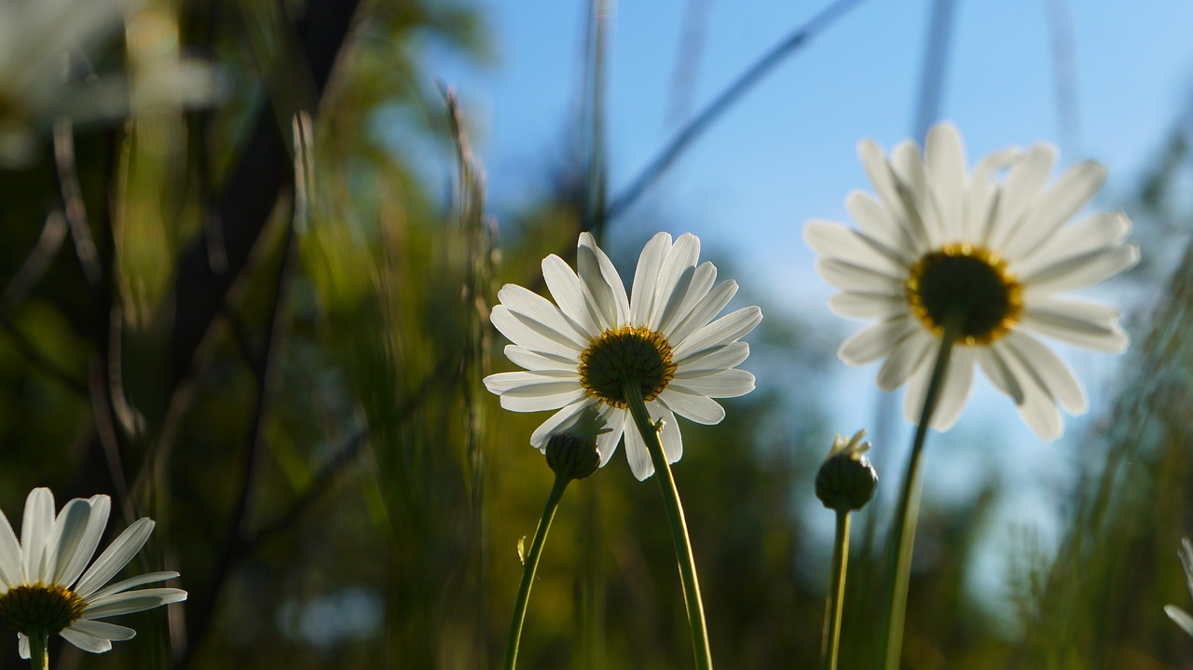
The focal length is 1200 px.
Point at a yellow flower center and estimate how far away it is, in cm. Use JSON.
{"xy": [966, 293], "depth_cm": 18.1}
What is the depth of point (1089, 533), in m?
0.16
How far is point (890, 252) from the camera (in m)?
0.18
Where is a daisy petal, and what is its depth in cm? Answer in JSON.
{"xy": [1081, 269], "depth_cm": 17.1}
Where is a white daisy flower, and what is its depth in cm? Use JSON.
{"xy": [974, 272], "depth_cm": 18.2}
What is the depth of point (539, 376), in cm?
20.0
